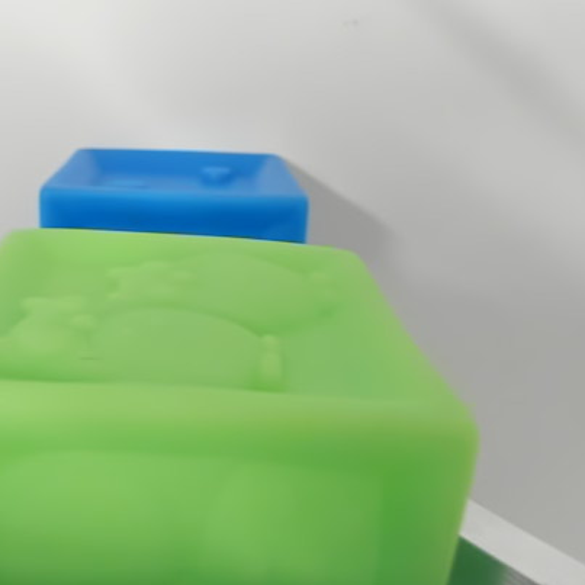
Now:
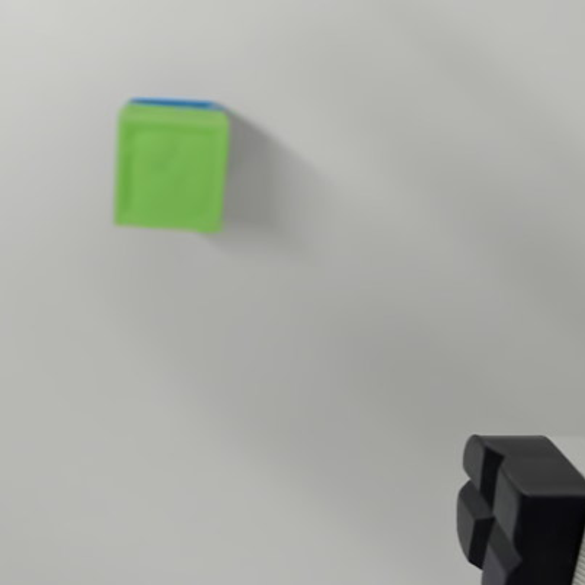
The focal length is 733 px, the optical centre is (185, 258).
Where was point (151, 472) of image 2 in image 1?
out of view
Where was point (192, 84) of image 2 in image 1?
[221, 112]
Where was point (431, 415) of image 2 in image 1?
out of view
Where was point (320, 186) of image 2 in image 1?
[506, 335]
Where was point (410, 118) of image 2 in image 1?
out of view
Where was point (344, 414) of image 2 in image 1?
out of view
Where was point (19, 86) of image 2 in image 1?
out of view
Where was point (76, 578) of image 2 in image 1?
out of view
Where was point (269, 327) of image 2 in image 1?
out of view
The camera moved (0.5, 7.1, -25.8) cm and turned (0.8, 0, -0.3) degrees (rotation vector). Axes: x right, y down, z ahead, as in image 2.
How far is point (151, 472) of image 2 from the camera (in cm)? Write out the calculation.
Match in image 1: out of view, so can't triangulate
Depth ≈ 52.2 cm
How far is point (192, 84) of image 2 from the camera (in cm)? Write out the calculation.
Match in image 1: (221, 112)
Lens distortion: small
Without the rotation = (221, 112) rotated by (-0.8, 0, 0.3) degrees = (222, 123)
Disparity in y = 123 - 84 = 39 px
Pixels from centre = 123 - 258 = -135 px
Depth = (focal length * move down - pixels from centre * move ahead) / disparity = (733 * 7.1 - (-135) * (-25.8)) / 39 = (5204.3 - 3483) / 39 = 1721.3 / 39 = 44.1 cm
